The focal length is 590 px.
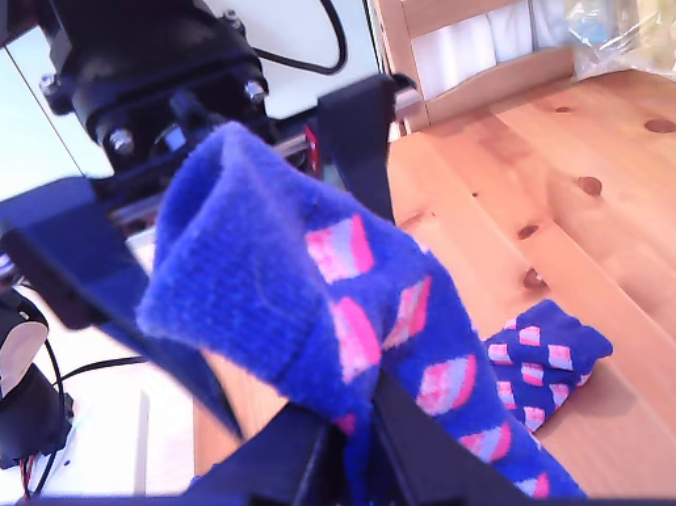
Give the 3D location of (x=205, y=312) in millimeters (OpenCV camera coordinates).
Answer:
(-22, 10, 100)

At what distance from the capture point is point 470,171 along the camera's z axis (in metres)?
0.682

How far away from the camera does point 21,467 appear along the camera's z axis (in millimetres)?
486

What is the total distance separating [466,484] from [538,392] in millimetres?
358

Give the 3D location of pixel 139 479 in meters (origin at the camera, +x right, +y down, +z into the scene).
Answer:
(-0.151, 0.172, 0.455)

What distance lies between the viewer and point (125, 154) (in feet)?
0.653

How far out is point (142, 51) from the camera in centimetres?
20.2

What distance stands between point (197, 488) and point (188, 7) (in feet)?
0.616

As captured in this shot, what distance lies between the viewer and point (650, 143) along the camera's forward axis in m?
0.629

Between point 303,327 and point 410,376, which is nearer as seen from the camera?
point 303,327

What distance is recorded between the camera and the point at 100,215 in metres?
0.176

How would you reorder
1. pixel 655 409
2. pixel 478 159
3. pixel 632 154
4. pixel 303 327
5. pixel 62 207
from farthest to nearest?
pixel 478 159
pixel 632 154
pixel 655 409
pixel 62 207
pixel 303 327

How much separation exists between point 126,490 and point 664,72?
70.1 cm

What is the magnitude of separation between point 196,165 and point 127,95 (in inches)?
3.89

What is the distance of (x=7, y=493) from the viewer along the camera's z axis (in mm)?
477

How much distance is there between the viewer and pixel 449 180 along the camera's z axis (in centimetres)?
67.8

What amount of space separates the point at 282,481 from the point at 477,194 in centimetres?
58.9

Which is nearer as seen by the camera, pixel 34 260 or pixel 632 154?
pixel 34 260

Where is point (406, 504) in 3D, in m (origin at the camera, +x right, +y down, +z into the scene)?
(0.009, 0.034, 0.080)

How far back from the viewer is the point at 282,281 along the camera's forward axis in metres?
0.104

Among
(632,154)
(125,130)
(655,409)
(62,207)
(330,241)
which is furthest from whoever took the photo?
(632,154)

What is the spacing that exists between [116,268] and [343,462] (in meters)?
0.104

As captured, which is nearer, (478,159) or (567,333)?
(567,333)
